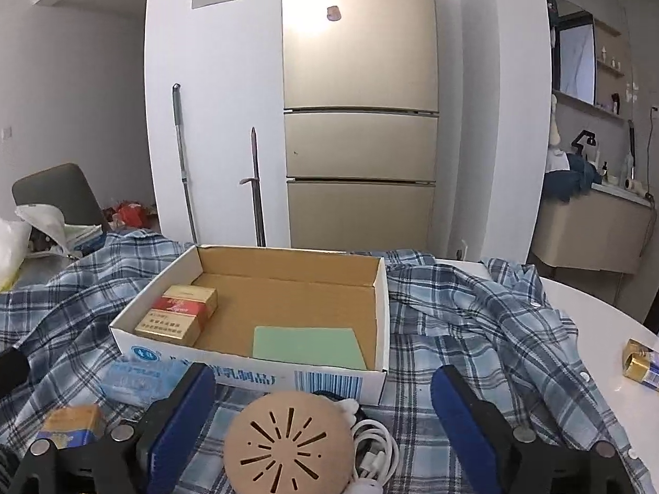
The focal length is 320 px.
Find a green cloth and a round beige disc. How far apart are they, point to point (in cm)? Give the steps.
Green cloth: at (276, 343), depth ≈ 28.1 cm
Round beige disc: at (288, 449), depth ≈ 16.9 cm
Gap across the image ≈ 4.7 cm
Depth gap = 28.1 − 16.9 = 11.2 cm
Straight-line distance = √(gap across the image² + depth gap²) = √(4.7² + 11.2²) = 12.1 cm
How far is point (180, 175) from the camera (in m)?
1.621
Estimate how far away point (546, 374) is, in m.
0.195
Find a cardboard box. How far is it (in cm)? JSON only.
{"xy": [264, 287], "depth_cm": 38.1}
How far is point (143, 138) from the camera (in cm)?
293.4
